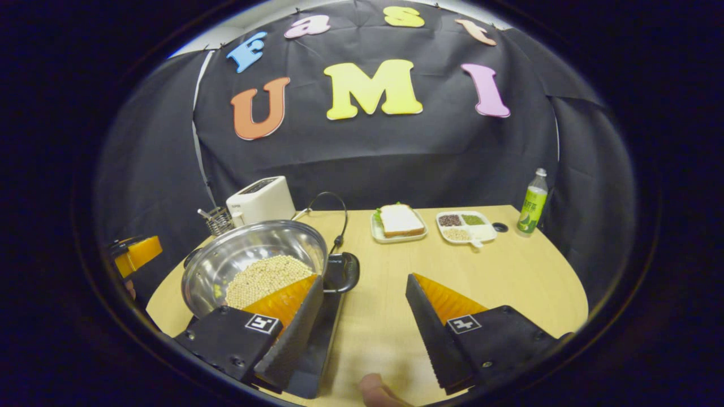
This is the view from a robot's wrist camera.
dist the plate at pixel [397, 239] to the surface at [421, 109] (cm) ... 54.0
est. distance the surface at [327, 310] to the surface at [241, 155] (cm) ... 77.0
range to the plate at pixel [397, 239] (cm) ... 44.0
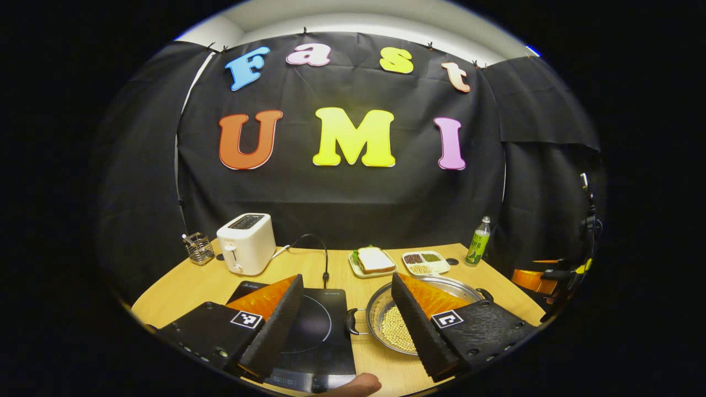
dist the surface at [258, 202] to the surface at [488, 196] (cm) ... 113.9
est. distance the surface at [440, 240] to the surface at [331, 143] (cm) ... 70.4
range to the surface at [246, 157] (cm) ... 64.0
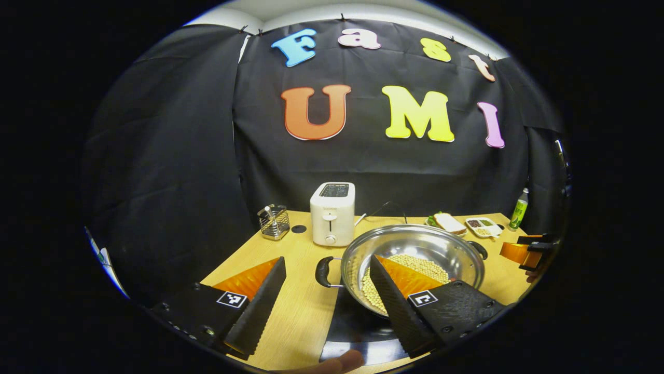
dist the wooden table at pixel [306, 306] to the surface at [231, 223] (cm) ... 63.4
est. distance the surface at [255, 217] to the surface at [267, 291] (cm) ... 80.3
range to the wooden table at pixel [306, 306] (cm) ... 23.2
